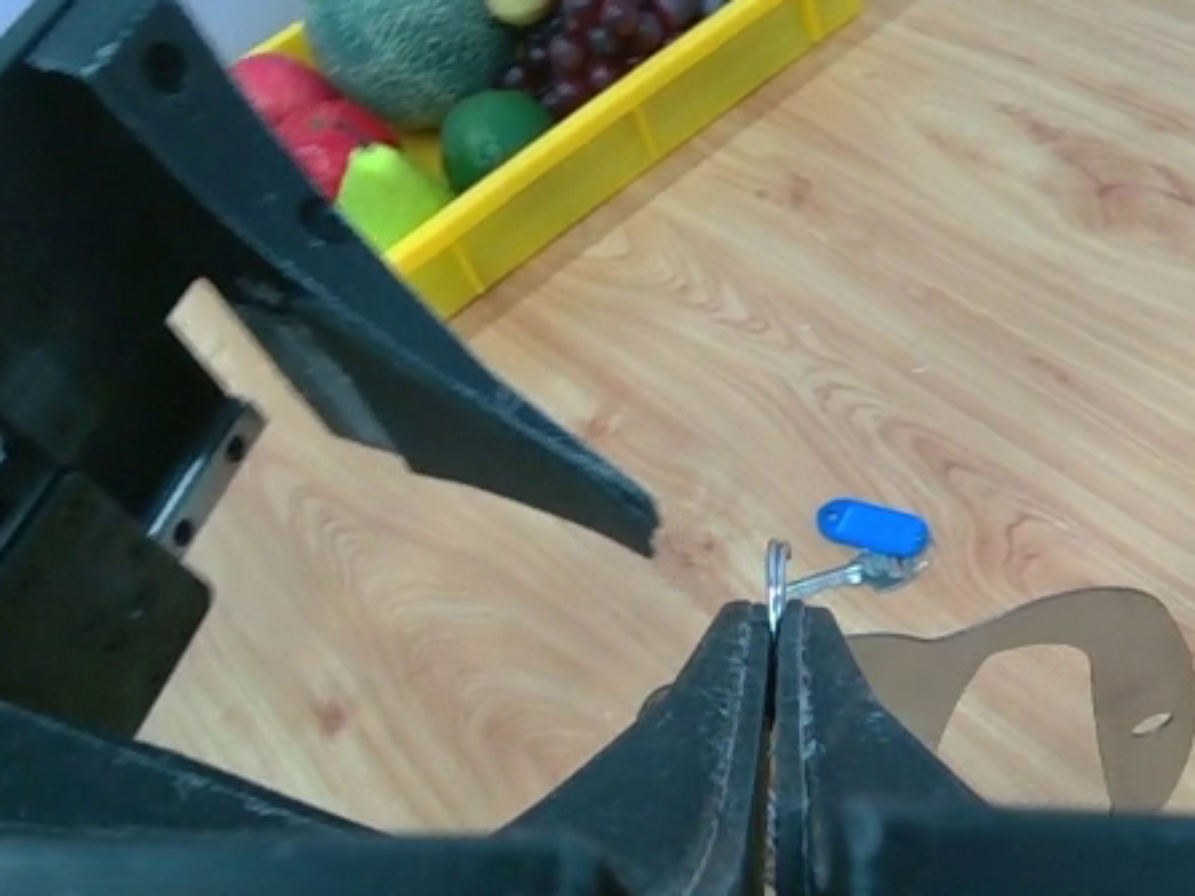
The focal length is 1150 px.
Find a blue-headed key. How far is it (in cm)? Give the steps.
Position in the image: (864, 525)
Endpoints: (820, 515), (929, 542)
Size in pixels = sqrt((929 - 820)**2 + (542 - 515)**2) = 112 px
True size ~ 4.8 cm
Distance from the camera = focal length * true size / size in pixels = 1150 * 4.8 / 112 = 49.3 cm
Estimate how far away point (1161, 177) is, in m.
0.570
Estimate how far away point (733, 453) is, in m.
0.527
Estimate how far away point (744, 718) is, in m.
0.102
